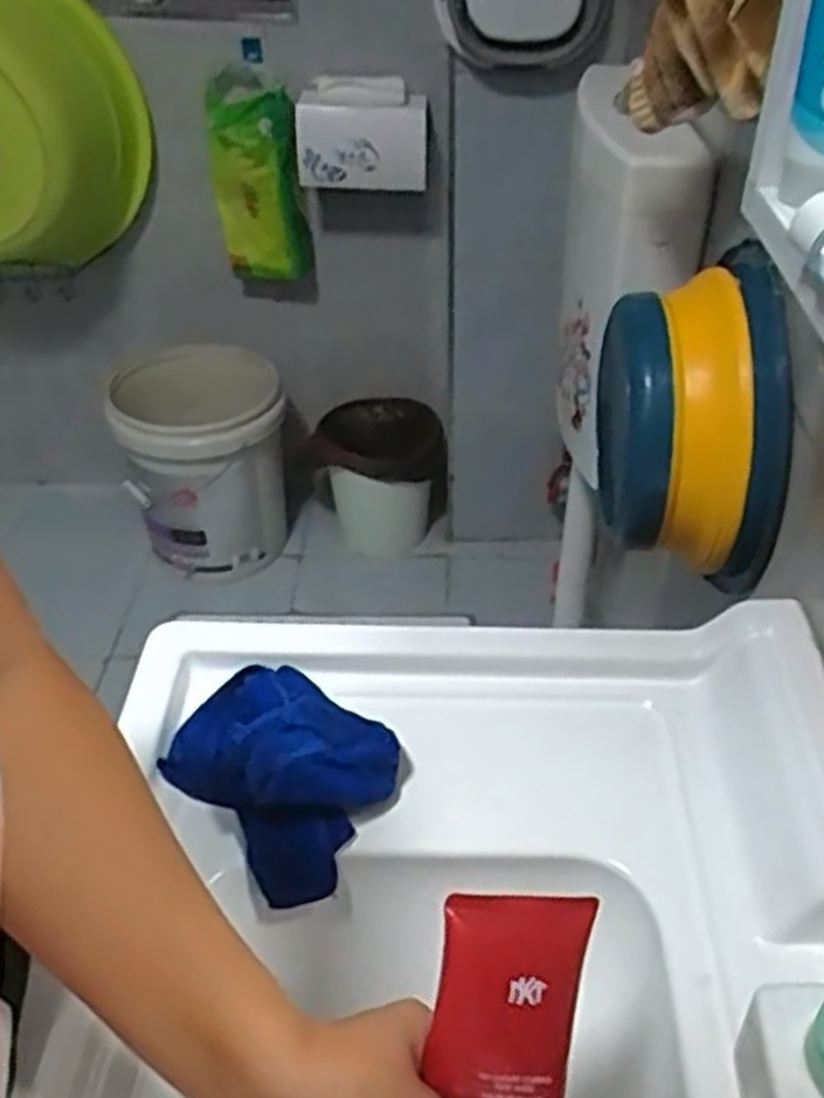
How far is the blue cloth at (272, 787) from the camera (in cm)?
58.6
